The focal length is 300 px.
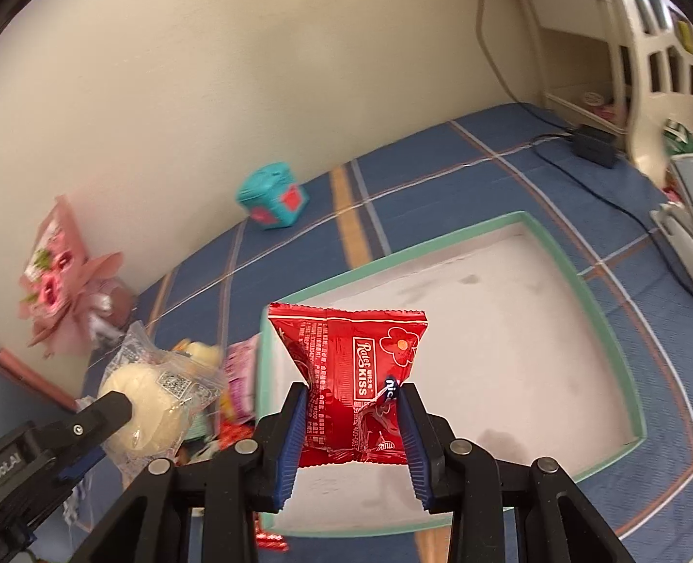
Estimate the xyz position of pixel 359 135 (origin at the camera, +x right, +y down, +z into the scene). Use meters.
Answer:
(0.023, -0.274, 0.510)

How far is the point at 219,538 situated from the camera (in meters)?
0.039

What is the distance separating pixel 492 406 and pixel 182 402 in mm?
211

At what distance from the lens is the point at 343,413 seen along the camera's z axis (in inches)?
4.29

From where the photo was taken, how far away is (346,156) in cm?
53.5

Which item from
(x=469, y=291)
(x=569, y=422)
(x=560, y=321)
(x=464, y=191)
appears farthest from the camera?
(x=464, y=191)

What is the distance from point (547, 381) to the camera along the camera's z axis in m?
0.178

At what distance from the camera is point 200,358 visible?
33.1cm

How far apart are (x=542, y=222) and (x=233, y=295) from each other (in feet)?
1.347

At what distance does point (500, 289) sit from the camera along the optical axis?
24.4 cm

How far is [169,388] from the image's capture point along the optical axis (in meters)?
0.142

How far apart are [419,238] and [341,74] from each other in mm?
345

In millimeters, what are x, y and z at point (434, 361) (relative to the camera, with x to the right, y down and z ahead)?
(72, 65, 231)

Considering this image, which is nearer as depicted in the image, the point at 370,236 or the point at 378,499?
the point at 378,499

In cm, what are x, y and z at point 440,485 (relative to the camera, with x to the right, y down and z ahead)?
(2.4, 5.1, 6.0)

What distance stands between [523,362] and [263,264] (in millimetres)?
356

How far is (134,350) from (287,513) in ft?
0.599

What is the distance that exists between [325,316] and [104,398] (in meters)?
0.127

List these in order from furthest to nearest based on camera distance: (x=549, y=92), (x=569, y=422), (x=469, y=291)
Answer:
1. (x=549, y=92)
2. (x=469, y=291)
3. (x=569, y=422)

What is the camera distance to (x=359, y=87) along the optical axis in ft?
1.477

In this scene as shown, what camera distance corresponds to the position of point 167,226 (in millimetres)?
571

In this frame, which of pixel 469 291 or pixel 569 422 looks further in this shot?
pixel 469 291

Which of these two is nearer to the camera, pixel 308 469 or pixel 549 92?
pixel 308 469
